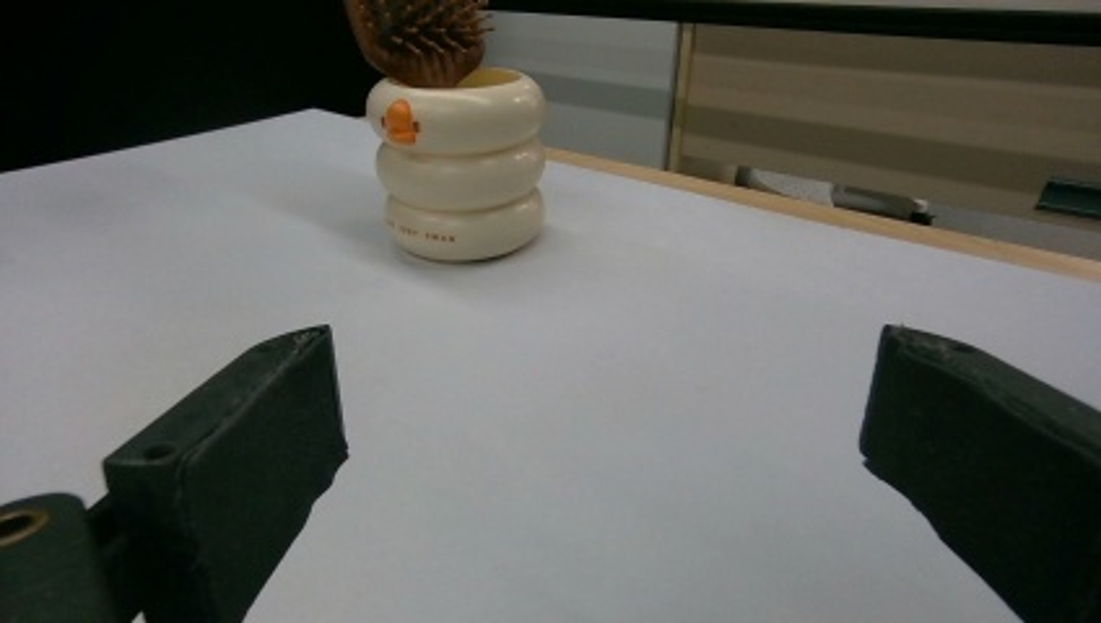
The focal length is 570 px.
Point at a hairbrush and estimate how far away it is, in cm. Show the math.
Location: (419, 35)
Edges: (359, 44), (484, 44)
Size in pixels = 484 - 359 = 125 px
Real size: about 7.2 cm
Depth = focal length * real size / size in pixels = 570 * 7.2 / 125 = 32.8 cm
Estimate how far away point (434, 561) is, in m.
0.173
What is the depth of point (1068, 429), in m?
0.063
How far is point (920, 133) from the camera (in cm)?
120.5
